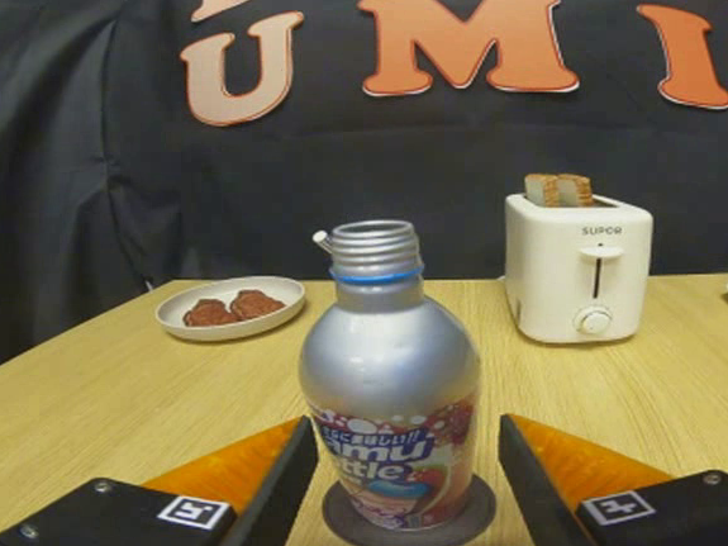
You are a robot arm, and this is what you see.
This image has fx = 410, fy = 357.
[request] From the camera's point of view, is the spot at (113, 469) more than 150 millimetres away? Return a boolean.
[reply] true
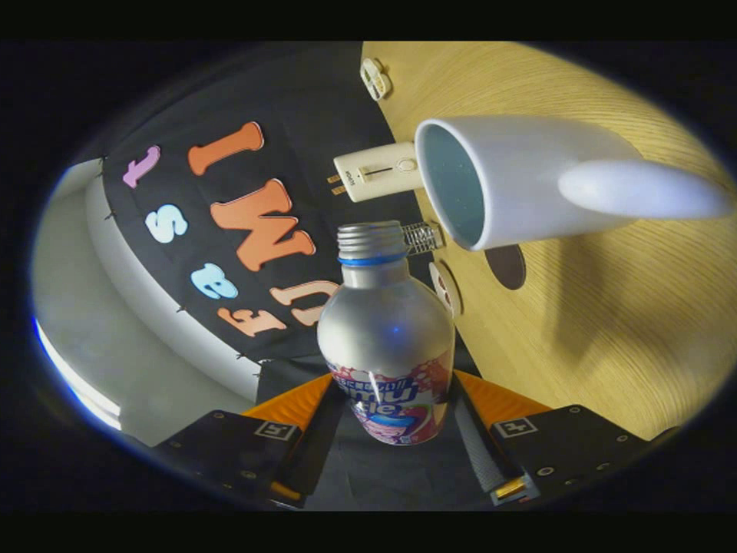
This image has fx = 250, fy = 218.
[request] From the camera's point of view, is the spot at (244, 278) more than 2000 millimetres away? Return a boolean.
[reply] false
